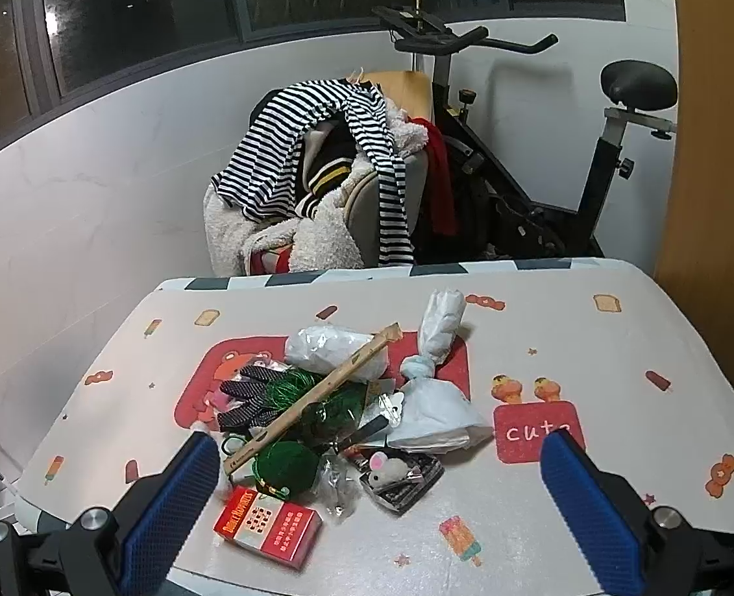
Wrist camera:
From the viewpoint, the spot at pixel (x=398, y=344) is farther than the spot at pixel (x=642, y=511) by approximately 469 millimetres.
The spot at pixel (x=269, y=235) is at a depth of 1007 millimetres.
The 3D distance between the spot at pixel (x=398, y=344) and the spot at pixel (x=642, y=511) comes to 470 millimetres.
The photo places the spot at pixel (x=89, y=421) at a depth of 481 millimetres.
In the real scene, the spot at pixel (x=89, y=421) and the spot at pixel (x=269, y=235) are separated by 652 millimetres, point to point.
The nearer to the camera, of the spot at pixel (x=298, y=163) and the spot at pixel (x=505, y=434), is the spot at pixel (x=505, y=434).
